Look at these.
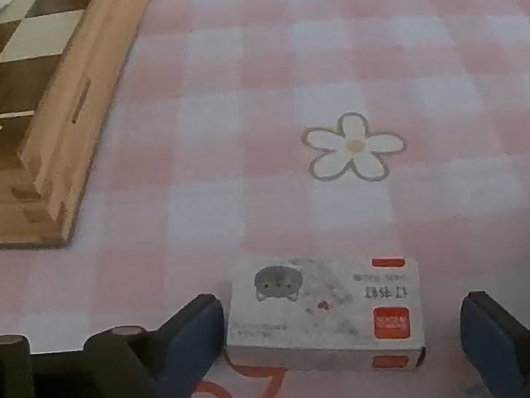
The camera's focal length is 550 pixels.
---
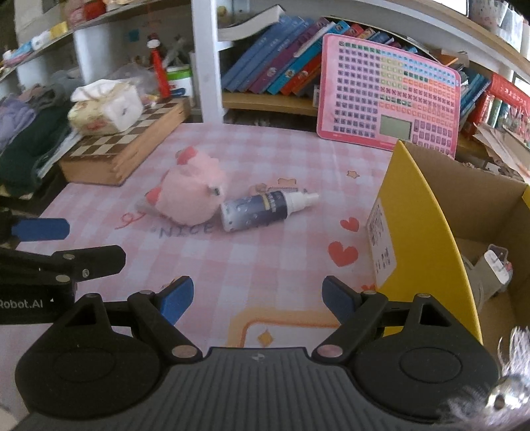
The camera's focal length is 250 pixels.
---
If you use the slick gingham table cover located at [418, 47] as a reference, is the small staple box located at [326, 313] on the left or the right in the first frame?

left

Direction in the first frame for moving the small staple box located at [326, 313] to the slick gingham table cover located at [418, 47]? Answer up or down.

up

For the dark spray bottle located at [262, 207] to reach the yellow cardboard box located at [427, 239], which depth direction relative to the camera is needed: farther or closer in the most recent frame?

closer

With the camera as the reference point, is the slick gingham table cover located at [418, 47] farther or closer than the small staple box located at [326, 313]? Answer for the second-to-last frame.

farther

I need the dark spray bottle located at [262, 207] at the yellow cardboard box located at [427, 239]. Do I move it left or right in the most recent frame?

right

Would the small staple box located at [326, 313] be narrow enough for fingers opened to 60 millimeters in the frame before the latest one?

yes

